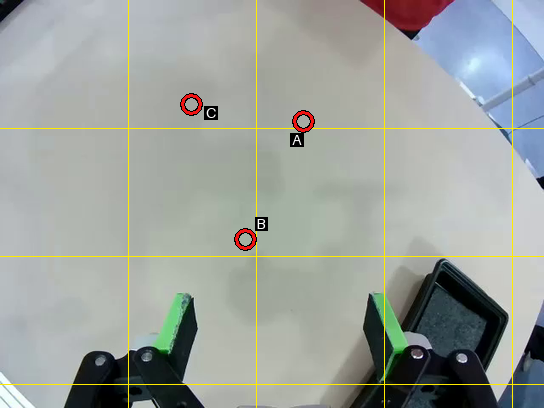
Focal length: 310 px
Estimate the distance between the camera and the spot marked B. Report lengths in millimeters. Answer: 252 mm
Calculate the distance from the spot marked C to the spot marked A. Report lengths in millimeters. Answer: 104 mm
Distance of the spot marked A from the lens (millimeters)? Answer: 277 mm
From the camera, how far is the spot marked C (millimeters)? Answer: 263 mm
